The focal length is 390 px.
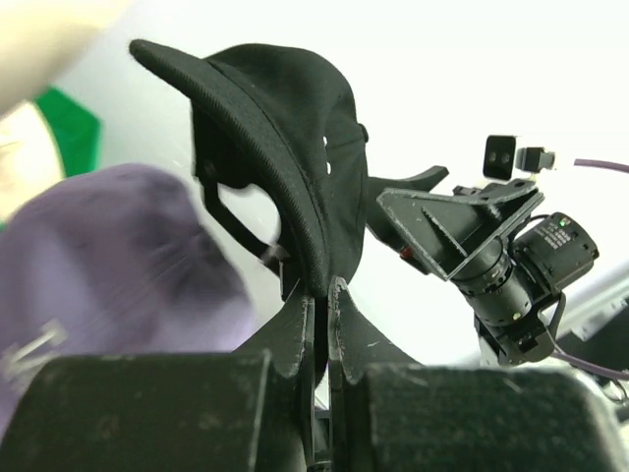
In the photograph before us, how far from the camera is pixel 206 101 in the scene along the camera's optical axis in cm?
11.5

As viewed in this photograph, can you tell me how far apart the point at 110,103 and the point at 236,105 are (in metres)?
0.70

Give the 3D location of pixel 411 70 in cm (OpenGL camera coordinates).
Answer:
(15.9, 28.8, -66.3)

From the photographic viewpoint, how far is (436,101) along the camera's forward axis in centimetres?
67.5

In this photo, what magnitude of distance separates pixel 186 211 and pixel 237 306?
0.232ft

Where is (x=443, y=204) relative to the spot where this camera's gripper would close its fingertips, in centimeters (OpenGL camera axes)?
(9.0, 4.3, -13.3)

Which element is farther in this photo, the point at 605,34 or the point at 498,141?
the point at 605,34

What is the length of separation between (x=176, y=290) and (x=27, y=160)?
0.45 meters

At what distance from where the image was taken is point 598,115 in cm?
67.1

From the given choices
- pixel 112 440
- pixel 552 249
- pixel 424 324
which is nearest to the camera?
pixel 112 440

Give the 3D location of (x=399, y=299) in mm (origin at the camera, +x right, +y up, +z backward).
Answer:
(158, -124, -760)

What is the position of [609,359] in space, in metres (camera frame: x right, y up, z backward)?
(0.553, -0.234, -0.723)

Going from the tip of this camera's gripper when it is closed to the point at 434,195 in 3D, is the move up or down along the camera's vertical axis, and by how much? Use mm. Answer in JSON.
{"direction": "up", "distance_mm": 49}

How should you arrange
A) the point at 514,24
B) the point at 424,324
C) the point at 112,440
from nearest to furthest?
the point at 112,440 → the point at 514,24 → the point at 424,324

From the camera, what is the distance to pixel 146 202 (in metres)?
0.24

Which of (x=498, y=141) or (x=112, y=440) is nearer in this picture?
(x=112, y=440)

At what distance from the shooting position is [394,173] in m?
0.71

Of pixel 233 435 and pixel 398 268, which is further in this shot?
pixel 398 268

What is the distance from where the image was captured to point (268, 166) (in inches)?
4.54

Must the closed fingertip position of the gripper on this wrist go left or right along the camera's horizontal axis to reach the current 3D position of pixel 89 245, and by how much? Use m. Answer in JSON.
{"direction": "left", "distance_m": 0.132}

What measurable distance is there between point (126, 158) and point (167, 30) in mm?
240

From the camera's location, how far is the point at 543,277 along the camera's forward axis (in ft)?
1.14

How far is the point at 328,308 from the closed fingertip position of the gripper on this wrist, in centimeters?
3.8

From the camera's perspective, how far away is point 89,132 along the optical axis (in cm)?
65.6

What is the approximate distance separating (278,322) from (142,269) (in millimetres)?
154

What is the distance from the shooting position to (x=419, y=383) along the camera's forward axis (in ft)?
0.11

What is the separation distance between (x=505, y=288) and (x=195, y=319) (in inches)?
10.77
